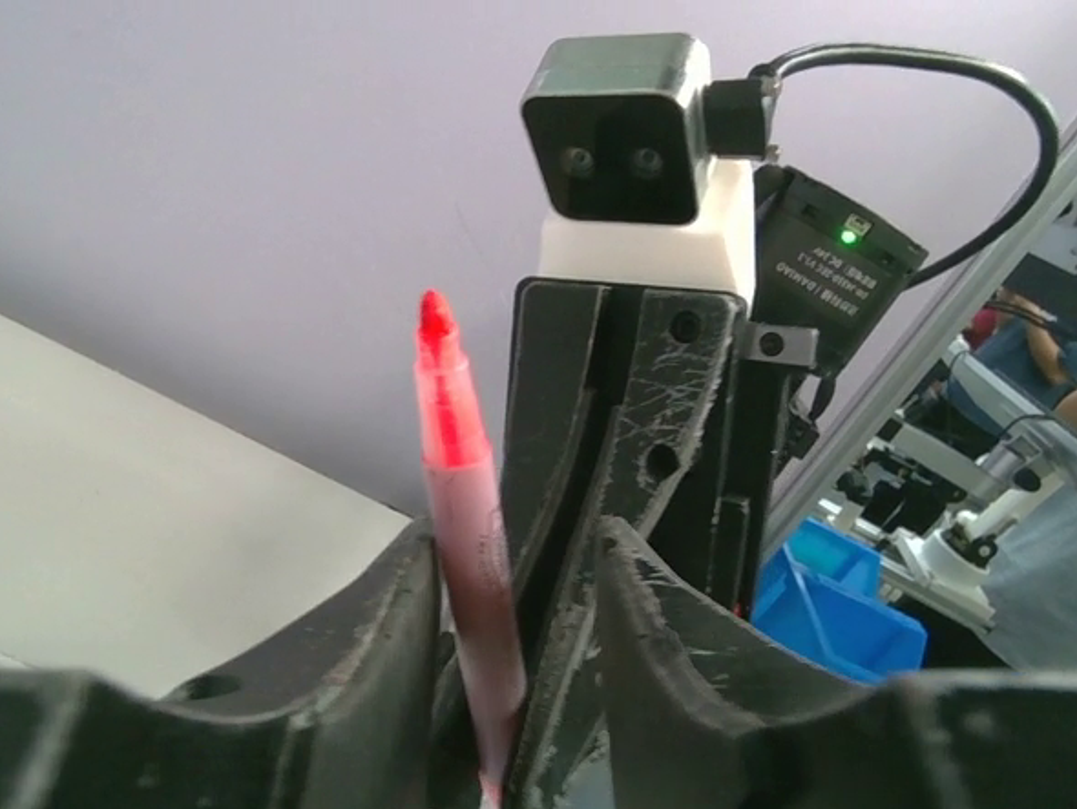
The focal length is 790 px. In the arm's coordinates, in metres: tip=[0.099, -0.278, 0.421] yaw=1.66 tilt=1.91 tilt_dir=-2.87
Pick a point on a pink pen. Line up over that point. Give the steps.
Pink pen: at (460, 457)
Spot straight below the gripper: below the image
Error right in the image ≈ -0.020 m
Error up in the image ≈ -0.020 m (measured parallel to the ground, though from here the point appears above the landing spot)
Image right, in the arm's axes = (cos(yaw), sin(yaw)) = (cos(1.66), sin(1.66)) = (-0.089, 0.996)
Image up, in the arm's axes = (-sin(yaw), cos(yaw)) = (-0.996, -0.089)
Move = error right * image right + error up * image up = -0.020 * (-0.089, 0.996) + (-0.020) * (-0.996, -0.089) = (0.022, -0.018) m
New position = tip + move = (0.099, -0.278) + (0.022, -0.018) = (0.121, -0.296) m
Length of the move = sqrt(0.022^2 + (-0.018)^2) = 0.028 m
Already lined up (within 0.02 m)? 0.028 >= 0.02, so no
